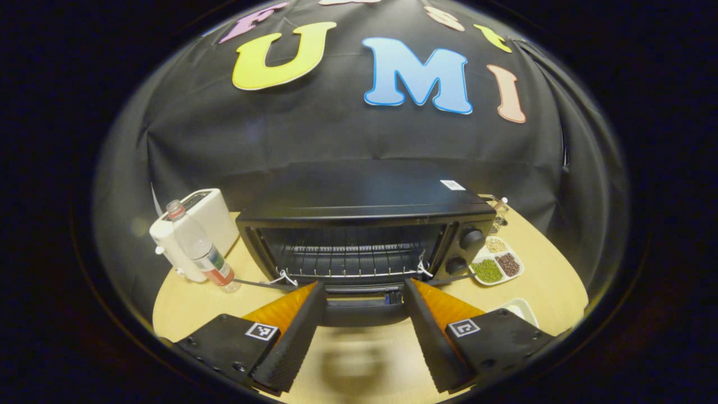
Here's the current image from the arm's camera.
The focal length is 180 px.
| viewer distance to the knobs seen at (x=471, y=238) | 198 millimeters |
| shallower of the open oven seen at (x=364, y=225) and the point at (x=380, y=196) | The open oven seen at (x=364, y=225) |
| the point at (x=312, y=302) distance from viewpoint | 110 millimeters |
| measured depth of the point at (x=261, y=150) | 452 millimeters |
| sensor-to-point at (x=495, y=180) distance | 543 millimeters |
| more distant of the point at (x=504, y=193) / the point at (x=323, y=97) | The point at (x=504, y=193) |
| depth reading for the point at (x=368, y=144) | 473 millimeters |
